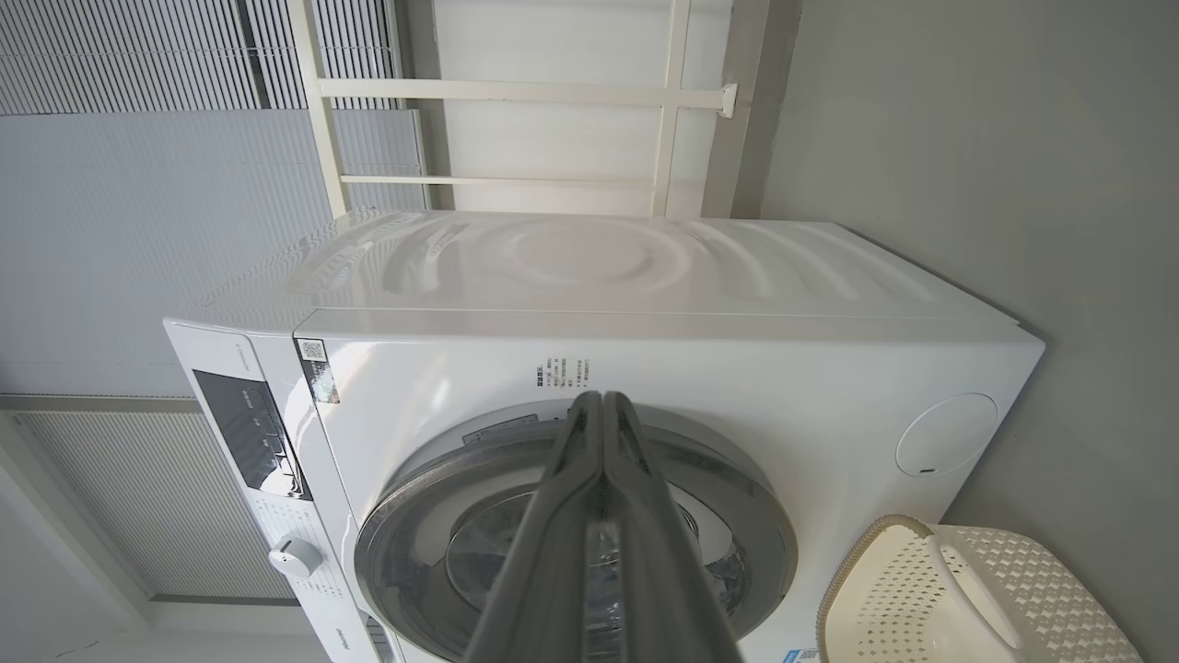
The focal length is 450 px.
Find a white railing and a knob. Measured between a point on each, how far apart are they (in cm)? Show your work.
White railing: at (669, 98), depth ≈ 95.6 cm
Knob: at (297, 558), depth ≈ 41.2 cm
Difference in the image plane ≈ 84.8 cm
Depth difference = 95.6 − 41.2 = 54.4 cm
Distance = √(difference in the image plane² + depth difference²) = √(84.8² + 54.4²) = 100.7 cm
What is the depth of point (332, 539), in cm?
42.3
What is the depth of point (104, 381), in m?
1.24
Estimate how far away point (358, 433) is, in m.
0.37
